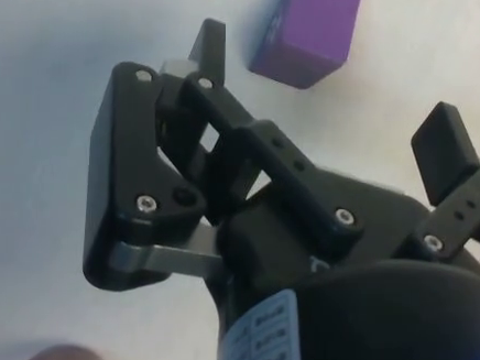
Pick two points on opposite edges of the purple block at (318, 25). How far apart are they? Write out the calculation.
True size ~ 3.3 cm
Edges: (278, 8), (352, 40)
Size in pixels = sqrt((352 - 278)**2 + (40 - 8)**2) = 81 px
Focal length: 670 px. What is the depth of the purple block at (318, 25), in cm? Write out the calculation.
Distance = focal length * true size / size in pixels = 670 * 3.3 / 81 = 27.3 cm
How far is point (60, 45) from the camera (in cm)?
29.4
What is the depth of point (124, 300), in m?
0.39
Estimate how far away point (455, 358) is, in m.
0.10
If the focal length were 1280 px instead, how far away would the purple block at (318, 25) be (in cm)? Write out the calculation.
Distance = focal length * true size / size in pixels = 1280 * 3.3 / 81 = 52.1 cm
